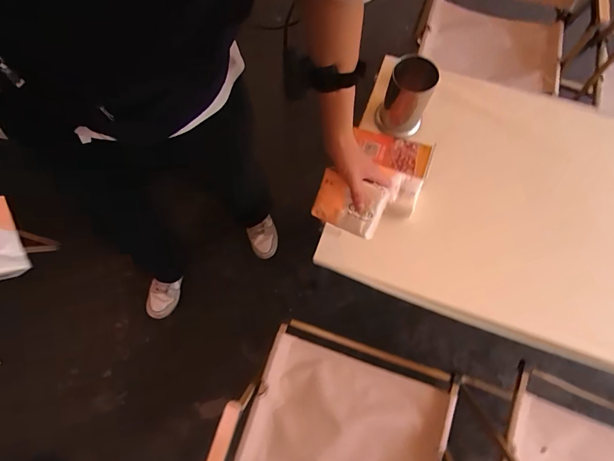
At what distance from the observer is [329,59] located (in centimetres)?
47.4

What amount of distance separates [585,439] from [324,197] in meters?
0.856

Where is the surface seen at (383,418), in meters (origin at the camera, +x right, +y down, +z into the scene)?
(0.175, 0.428, 0.821)

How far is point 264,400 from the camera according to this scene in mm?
843

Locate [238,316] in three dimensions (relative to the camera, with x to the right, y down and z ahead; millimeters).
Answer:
(-232, 289, 1220)

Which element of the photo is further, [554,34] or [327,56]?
[554,34]

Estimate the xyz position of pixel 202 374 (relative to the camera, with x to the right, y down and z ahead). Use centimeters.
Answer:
(-34.1, 46.7, 117.2)

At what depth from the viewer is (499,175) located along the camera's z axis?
4.808 ft

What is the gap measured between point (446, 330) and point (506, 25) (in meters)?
1.090

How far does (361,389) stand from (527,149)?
1.128m

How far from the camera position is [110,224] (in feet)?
2.665

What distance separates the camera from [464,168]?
1.563 metres

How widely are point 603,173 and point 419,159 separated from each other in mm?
884

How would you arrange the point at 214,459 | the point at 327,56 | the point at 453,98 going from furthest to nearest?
the point at 453,98
the point at 214,459
the point at 327,56

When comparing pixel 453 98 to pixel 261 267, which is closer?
pixel 261 267

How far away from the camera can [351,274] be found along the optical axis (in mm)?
780

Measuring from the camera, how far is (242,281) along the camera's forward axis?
4.078 feet

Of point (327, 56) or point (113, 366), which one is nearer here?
point (327, 56)

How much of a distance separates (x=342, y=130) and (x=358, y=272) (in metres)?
0.342

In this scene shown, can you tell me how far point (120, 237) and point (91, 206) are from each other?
0.296ft

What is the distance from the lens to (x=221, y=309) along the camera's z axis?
4.017 ft

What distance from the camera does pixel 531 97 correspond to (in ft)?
4.375

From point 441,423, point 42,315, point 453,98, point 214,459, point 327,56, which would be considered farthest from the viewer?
point 453,98
